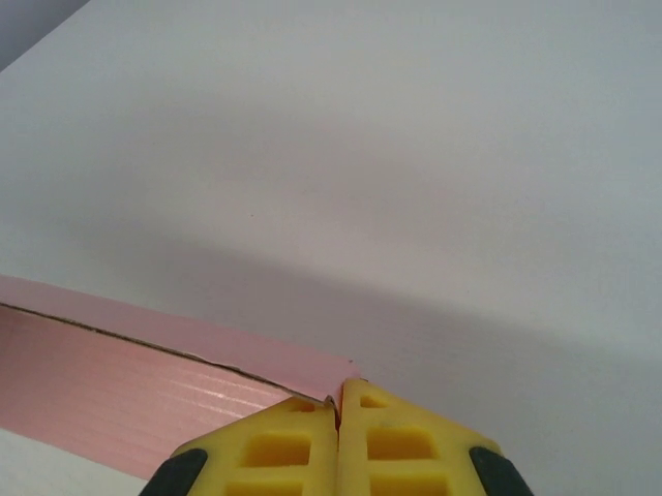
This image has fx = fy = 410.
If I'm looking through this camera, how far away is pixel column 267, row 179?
12.2 inches.
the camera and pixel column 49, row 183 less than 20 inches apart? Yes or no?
Yes.
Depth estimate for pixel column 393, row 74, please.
13.6 inches.
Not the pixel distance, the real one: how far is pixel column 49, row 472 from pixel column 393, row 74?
14.3 inches.
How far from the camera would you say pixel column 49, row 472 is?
8.5 inches.
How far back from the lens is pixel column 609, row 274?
8.5 inches.
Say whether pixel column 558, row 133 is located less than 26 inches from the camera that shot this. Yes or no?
Yes.
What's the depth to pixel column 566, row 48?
12.6 inches.
